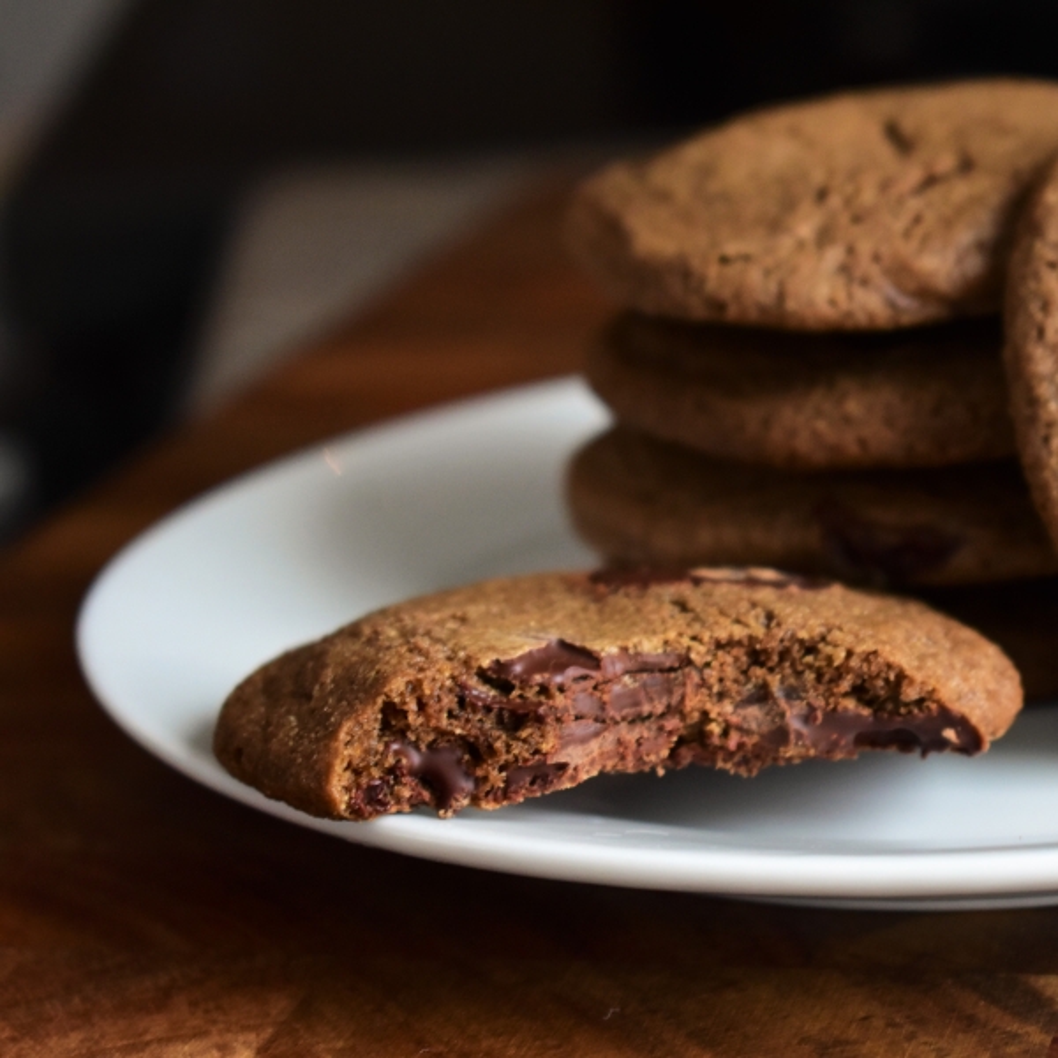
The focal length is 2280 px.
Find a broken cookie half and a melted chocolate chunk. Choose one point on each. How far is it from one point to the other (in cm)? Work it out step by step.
Broken cookie half: at (603, 688), depth ~ 21.1 cm
Melted chocolate chunk: at (884, 732), depth ~ 21.3 cm
Difference across the image ~ 2.6 cm
Depth difference = 21.3 - 21.1 = 0.2 cm
Total distance = sqrt(difference across the image**2 + depth difference**2) = sqrt(2.6**2 + 0.2**2) = 2.6 cm
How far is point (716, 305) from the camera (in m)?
0.24
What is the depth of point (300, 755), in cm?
20.8
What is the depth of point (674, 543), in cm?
25.8
